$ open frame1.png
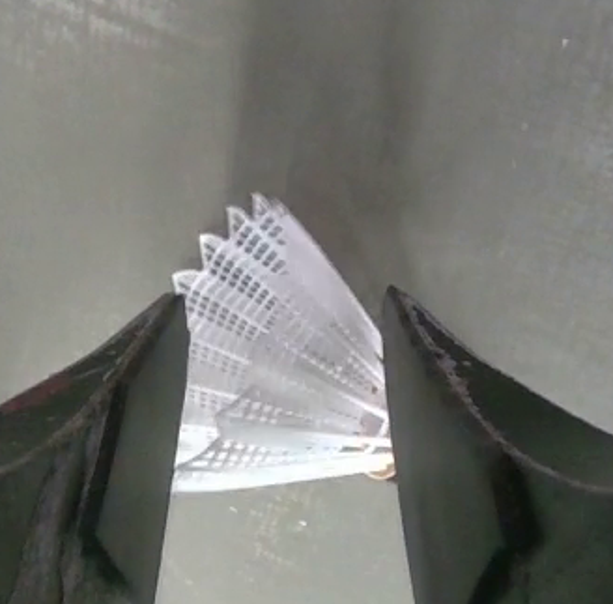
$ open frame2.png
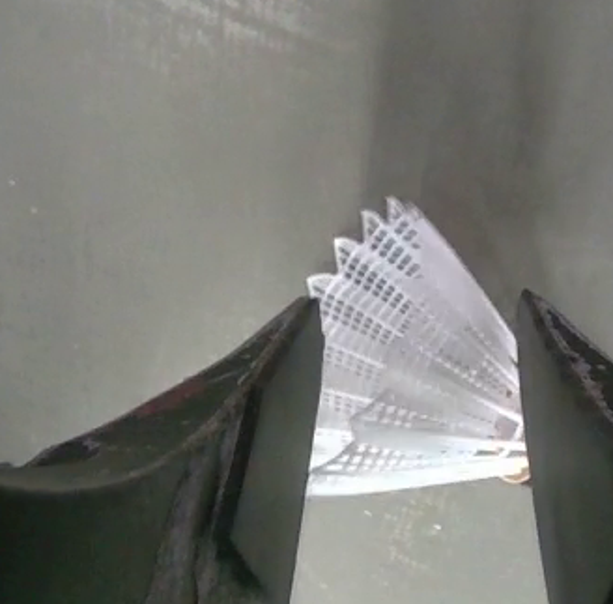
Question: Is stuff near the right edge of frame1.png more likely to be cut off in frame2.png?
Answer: yes

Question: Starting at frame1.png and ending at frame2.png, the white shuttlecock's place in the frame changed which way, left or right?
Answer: right

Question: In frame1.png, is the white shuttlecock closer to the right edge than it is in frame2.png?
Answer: no

